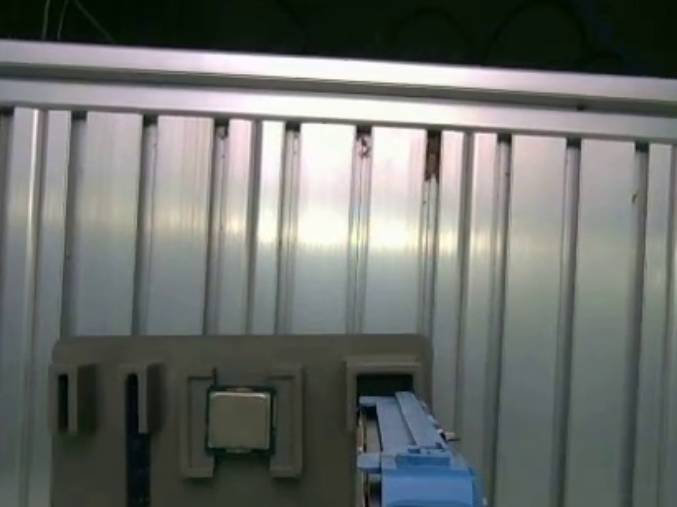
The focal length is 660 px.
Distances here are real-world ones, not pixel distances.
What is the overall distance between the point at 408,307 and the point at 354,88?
0.129m

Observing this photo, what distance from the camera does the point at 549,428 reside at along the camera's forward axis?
0.359 metres

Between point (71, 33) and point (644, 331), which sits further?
point (71, 33)

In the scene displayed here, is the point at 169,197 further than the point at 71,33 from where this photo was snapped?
No

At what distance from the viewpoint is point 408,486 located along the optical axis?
0.393 feet

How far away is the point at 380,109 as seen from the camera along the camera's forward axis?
379 millimetres

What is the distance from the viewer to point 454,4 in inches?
49.04

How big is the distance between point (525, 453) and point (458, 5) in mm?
1060

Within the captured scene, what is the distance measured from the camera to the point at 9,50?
0.384m

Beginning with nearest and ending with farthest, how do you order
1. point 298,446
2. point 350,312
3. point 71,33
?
point 298,446 → point 350,312 → point 71,33

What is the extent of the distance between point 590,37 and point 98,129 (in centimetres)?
110.5

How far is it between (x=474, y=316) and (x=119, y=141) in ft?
0.732

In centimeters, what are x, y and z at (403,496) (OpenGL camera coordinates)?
(1.2, -4.5, -11.7)

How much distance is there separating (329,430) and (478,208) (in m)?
0.149

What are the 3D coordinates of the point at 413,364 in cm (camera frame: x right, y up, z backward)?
(4.0, -5.9, -34.2)

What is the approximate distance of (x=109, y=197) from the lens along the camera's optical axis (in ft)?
1.241

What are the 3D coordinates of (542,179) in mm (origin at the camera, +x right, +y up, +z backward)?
(117, 42, -374)

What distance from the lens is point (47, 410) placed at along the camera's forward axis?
14.40 inches

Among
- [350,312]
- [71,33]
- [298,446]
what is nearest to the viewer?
[298,446]

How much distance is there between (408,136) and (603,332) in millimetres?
158

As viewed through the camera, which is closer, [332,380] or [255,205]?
[332,380]

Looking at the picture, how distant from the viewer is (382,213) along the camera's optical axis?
374 mm

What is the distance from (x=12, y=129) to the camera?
0.386 meters
